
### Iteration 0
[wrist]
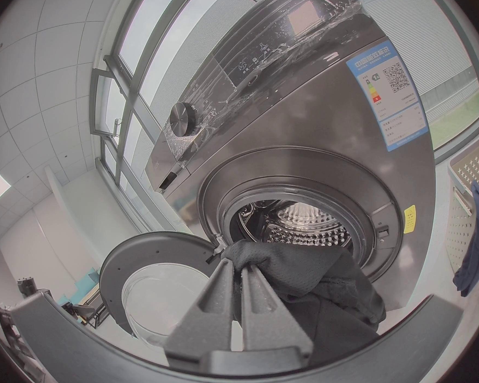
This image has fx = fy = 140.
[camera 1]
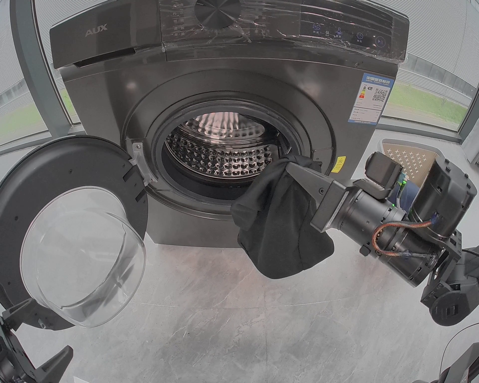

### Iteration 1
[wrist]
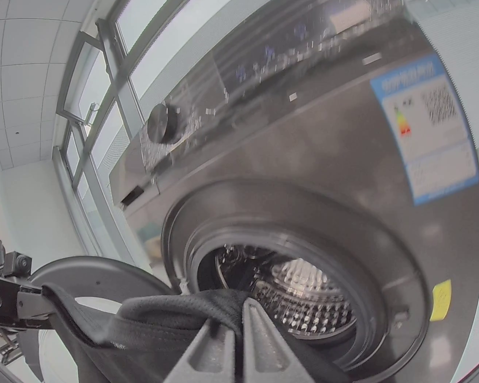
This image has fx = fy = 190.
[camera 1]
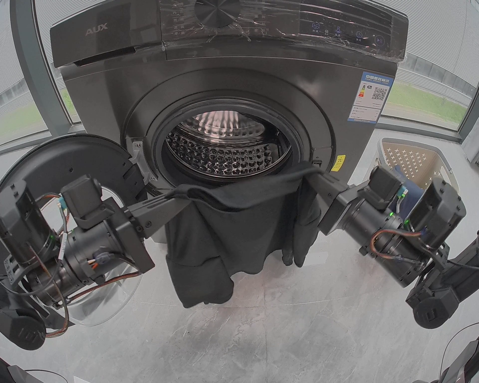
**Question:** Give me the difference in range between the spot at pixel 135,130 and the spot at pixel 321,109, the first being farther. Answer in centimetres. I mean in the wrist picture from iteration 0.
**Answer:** I'd say 138.8 cm.

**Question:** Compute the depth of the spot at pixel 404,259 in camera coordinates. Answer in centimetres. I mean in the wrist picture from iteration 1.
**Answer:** It's roughly 14.2 cm from the lens.

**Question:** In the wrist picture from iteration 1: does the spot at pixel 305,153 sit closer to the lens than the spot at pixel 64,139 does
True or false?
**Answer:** True.

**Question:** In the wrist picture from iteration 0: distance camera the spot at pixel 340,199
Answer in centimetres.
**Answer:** Somewhere near 18.2 cm.

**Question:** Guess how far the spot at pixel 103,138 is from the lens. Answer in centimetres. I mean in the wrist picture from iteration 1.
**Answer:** Maybe 192.4 cm.

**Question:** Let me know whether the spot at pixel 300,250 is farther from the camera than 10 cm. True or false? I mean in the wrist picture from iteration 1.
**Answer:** True.

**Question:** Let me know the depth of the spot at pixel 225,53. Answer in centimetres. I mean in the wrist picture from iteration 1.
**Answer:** The spot at pixel 225,53 sits about 17.6 cm away.

